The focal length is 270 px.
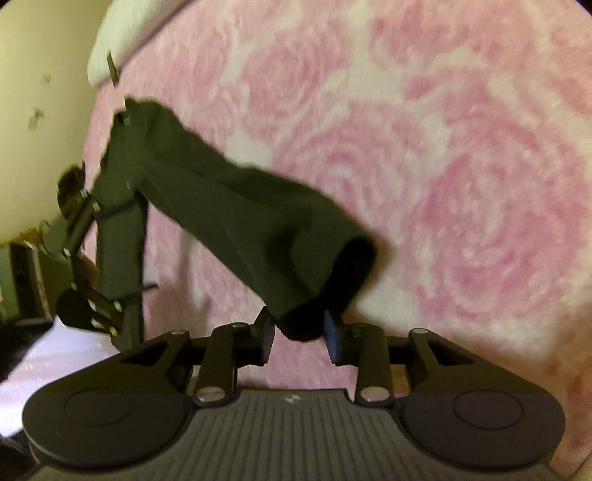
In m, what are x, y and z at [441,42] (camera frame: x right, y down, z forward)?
(0.102, -0.139, 0.126)

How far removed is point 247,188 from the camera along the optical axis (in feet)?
0.778

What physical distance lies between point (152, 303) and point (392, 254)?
42.3 centimetres

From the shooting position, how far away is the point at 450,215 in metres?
0.140

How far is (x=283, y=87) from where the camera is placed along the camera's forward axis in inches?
8.92

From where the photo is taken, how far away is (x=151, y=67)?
1.636 ft

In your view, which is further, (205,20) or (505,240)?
(205,20)

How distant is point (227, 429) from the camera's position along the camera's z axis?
45 mm

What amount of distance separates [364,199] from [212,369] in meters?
0.147

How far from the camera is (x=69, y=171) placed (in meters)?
1.124

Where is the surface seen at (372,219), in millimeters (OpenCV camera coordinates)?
(54, -19, 175)

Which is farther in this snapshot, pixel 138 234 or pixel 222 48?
pixel 138 234

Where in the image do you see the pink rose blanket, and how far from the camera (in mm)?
(463, 155), 132 mm

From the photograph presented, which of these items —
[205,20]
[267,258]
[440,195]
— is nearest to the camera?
[440,195]

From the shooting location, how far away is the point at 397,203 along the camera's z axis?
0.536 ft

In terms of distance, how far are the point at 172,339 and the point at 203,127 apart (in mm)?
307

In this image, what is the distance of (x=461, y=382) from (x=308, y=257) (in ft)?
0.434

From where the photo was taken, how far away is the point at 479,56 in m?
0.111
